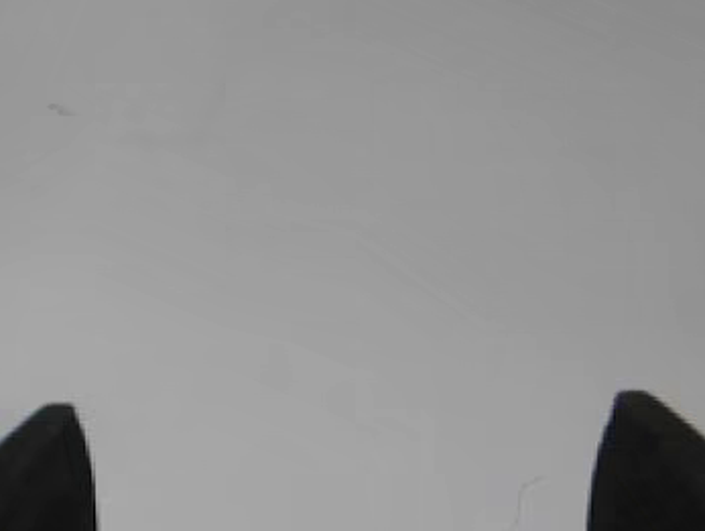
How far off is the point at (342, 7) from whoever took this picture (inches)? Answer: 20
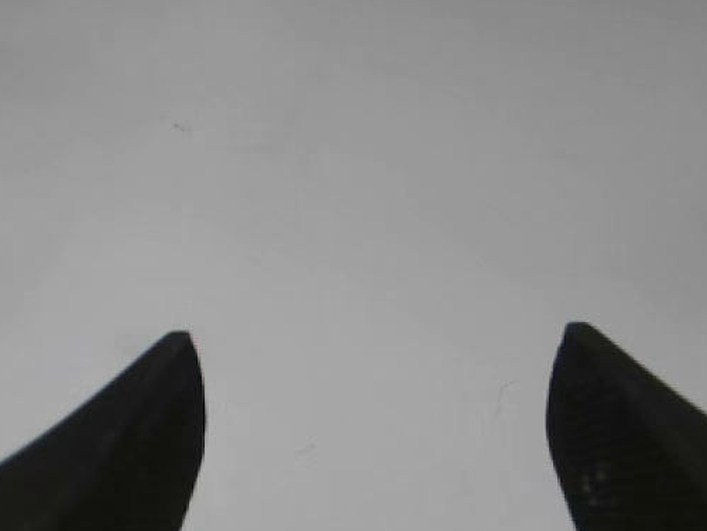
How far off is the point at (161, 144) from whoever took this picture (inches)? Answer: 17
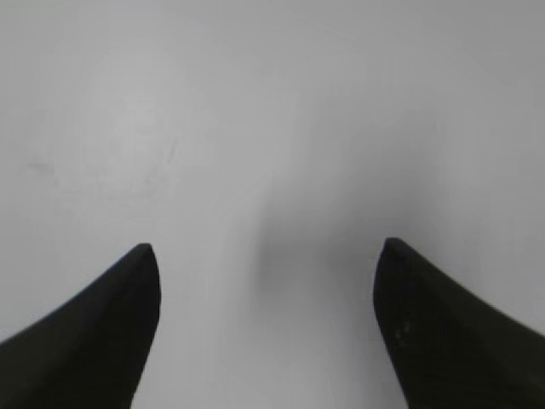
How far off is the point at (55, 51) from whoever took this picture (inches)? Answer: 10
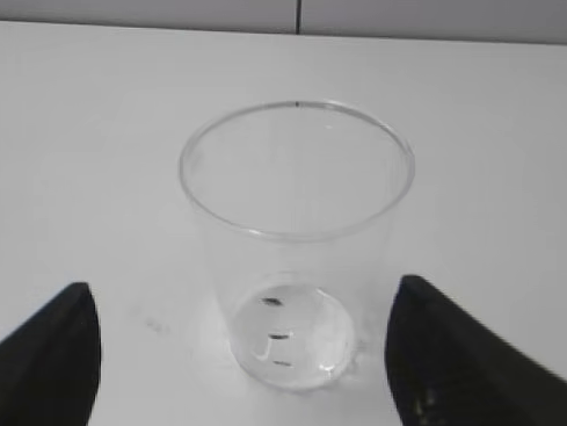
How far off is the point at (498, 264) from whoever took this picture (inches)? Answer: 10
